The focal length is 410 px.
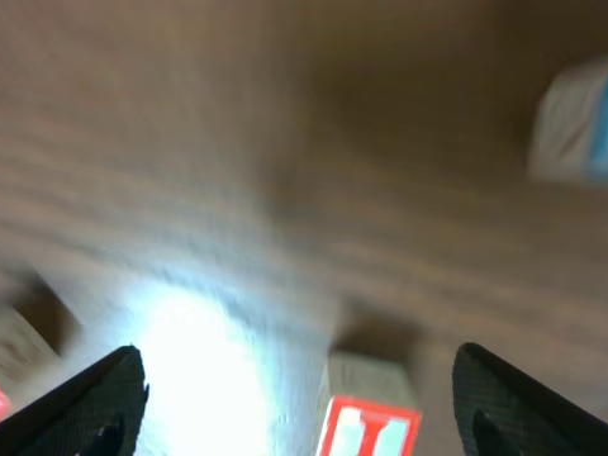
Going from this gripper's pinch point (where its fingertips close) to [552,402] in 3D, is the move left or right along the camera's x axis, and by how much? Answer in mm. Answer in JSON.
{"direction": "right", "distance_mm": 43}

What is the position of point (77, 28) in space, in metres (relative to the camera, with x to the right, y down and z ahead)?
(-0.081, -0.072, 0.144)

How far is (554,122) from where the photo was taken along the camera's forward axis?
0.462ft

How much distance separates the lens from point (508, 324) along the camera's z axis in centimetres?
16.0

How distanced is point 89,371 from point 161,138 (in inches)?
3.76

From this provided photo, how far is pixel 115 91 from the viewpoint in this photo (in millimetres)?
148

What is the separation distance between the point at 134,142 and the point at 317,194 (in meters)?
0.07

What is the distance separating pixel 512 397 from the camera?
71 millimetres

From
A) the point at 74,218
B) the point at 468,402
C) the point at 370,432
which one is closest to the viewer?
the point at 468,402

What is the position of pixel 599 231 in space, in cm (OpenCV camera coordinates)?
(10.9, 0.1, 15.3)

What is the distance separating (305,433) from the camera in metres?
0.17

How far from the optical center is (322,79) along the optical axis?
0.15 m

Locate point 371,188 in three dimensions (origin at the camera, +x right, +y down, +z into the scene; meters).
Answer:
(0.025, -0.015, 0.152)

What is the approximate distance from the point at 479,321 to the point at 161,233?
0.416 ft

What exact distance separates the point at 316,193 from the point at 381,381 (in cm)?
7.1

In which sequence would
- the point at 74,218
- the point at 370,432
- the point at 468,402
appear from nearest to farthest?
1. the point at 468,402
2. the point at 370,432
3. the point at 74,218

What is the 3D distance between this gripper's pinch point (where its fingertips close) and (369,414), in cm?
5.3

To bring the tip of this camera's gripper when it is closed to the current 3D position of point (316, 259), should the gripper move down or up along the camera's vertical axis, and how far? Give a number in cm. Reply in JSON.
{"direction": "up", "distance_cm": 2.3}

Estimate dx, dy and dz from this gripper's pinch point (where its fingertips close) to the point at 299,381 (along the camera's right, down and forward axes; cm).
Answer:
(0.1, 2.7, 7.0)

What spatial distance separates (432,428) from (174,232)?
0.426 ft

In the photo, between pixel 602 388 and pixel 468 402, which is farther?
pixel 602 388

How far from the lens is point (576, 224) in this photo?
0.15m

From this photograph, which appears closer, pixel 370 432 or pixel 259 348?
pixel 370 432

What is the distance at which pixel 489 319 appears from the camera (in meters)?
0.16

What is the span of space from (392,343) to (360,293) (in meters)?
0.02

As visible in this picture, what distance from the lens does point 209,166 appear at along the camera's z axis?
15.2cm
